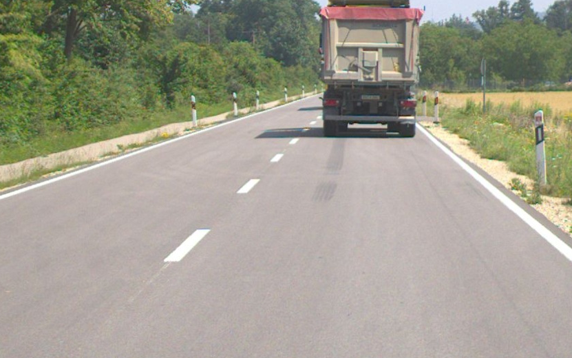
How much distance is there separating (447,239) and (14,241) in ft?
13.7

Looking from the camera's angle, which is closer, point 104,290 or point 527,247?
point 104,290

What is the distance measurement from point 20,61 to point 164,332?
46489 millimetres

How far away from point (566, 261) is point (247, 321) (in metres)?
5.74

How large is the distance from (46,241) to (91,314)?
743cm

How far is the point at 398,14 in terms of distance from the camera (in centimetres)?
6081

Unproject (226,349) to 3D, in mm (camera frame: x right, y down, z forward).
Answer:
(-336, 965, 13500)

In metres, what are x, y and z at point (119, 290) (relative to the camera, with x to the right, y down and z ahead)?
(-1.20, 0.80, 17.09)

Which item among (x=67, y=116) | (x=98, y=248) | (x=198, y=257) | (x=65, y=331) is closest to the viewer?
(x=65, y=331)

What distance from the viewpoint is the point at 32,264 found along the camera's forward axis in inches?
784

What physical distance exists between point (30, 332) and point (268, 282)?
3.60 meters

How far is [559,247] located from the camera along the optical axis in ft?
71.2

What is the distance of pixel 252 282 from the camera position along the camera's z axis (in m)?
17.9

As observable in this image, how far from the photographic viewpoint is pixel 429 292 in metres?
17.2

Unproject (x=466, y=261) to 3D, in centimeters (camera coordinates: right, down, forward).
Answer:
(152, 69, 1984)

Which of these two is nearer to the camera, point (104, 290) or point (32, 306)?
point (32, 306)

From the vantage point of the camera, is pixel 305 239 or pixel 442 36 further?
pixel 442 36

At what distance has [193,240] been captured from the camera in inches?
876

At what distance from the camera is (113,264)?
774 inches

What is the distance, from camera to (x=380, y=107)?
217ft

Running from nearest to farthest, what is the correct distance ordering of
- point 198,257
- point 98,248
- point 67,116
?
1. point 198,257
2. point 98,248
3. point 67,116

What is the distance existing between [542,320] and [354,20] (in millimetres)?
45785

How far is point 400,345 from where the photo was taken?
536 inches
